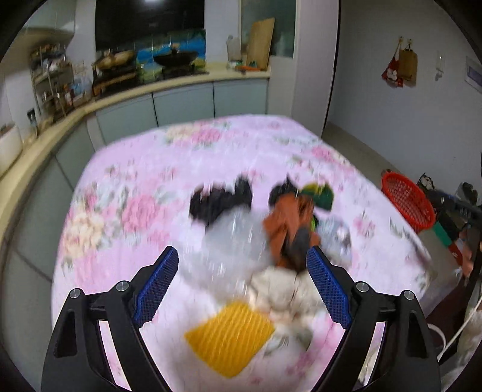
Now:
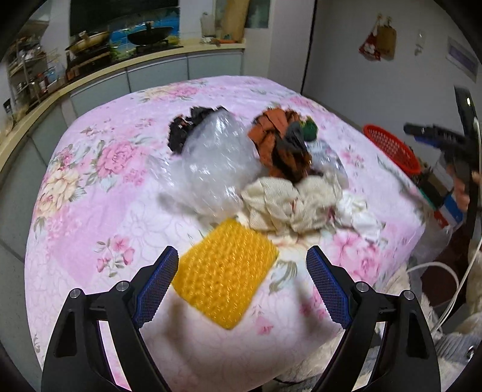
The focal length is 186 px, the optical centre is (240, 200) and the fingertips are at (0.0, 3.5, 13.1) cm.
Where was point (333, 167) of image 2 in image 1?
[339, 254]
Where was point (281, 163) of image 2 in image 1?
[288, 255]
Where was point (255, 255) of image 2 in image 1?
[256, 330]
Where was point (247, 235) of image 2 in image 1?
[252, 313]
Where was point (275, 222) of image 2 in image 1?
[276, 304]
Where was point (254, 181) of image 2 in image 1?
[263, 270]
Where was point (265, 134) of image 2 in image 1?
[278, 227]
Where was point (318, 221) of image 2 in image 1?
[314, 305]
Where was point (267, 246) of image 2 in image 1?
[267, 322]
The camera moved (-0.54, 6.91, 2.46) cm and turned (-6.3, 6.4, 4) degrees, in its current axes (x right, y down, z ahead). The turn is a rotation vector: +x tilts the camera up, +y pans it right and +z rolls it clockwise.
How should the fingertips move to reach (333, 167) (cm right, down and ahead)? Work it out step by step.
In image 1: (339, 254)
Lens distortion: too large to triangulate
Estimated depth ≈ 19.0 cm
Right of the camera ≈ 10.6 cm
Down from the camera ≈ -3.7 cm
From the fingertips = (right, down, depth) - fingertips = (10.6, -3.7, 19.0) - (0.0, 3.5, 13.1) = (10.6, -7.2, 5.9) cm
Between the fingers? no
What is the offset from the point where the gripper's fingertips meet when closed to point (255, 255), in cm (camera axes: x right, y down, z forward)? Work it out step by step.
In image 1: (256, 330)
Lens distortion: too large to triangulate
Estimated depth ≈ 14.1 cm
Right of the camera = (x - centre x) × depth / focal length = (255 - 240) × 14.1 / 186 = 1.1 cm
Down from the camera = (y - centre y) × depth / focal length = (255 - 200) × 14.1 / 186 = 4.2 cm
From the fingertips = (right, down, depth) - fingertips = (1.1, 4.2, 14.1) - (0.0, 3.5, 13.1) = (1.1, 0.7, 1.0) cm
Between the fingers? maybe
